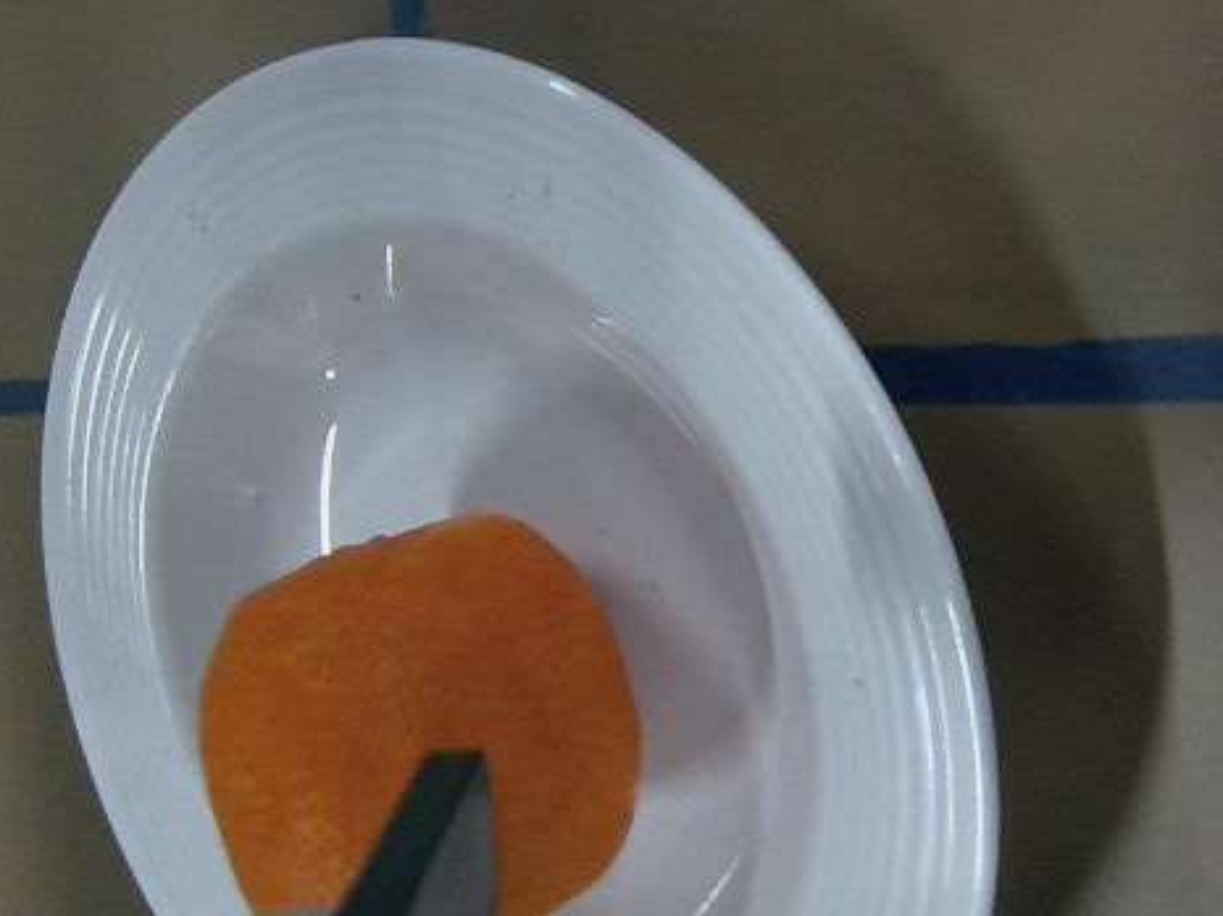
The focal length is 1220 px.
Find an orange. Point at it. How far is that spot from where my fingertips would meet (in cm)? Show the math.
Where the fingertips would meet: pixel (855, 769), depth ≈ 16.0 cm
Orange: pixel (453, 633), depth ≈ 17.8 cm
Forward = object depth − fingertip depth = 17.8 − 16.0 = 1.8 cm
Right of the fingertips ≈ -5.7 cm
Down from the fingertips ≈ -1.3 cm
Straight-line distance = √(forward² + right² + down²) = √(1.8² + (-5.7)² + (-1.3)²) = 6.1 cm
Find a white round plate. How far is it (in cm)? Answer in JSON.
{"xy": [406, 288], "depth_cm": 22.6}
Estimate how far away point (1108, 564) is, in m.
0.19
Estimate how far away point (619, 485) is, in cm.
22.3
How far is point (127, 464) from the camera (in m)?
0.26
